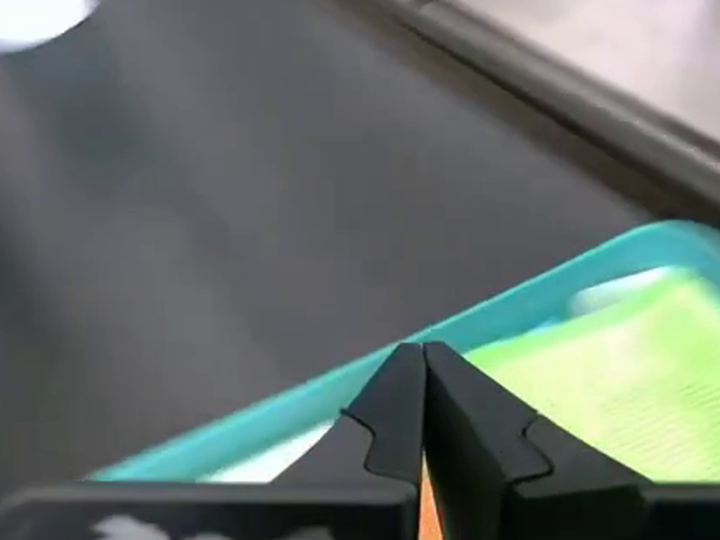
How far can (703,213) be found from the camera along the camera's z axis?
0.905ft

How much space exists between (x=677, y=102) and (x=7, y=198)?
6.280ft

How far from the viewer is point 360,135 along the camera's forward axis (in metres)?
0.346

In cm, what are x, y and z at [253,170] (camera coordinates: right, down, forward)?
(-6.2, -5.9, 33.3)

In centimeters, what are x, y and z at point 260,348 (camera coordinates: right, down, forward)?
(-4.5, 3.6, 25.8)

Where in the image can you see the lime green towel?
(656, 379)

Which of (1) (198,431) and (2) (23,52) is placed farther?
(2) (23,52)

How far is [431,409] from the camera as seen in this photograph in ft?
0.291

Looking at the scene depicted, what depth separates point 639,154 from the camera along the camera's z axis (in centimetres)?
29.4

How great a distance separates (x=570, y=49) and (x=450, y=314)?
1.996 metres

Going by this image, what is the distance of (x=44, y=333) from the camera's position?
27.3 cm

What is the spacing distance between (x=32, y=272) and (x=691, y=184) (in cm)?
34.2

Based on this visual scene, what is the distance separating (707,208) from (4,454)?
0.340 meters

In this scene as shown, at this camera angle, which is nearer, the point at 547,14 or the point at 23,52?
the point at 23,52

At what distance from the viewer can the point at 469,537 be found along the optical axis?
74mm

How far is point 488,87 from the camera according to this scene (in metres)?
0.358

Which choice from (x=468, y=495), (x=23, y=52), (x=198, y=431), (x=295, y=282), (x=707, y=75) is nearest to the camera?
(x=468, y=495)

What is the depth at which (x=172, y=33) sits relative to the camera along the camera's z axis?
440 mm
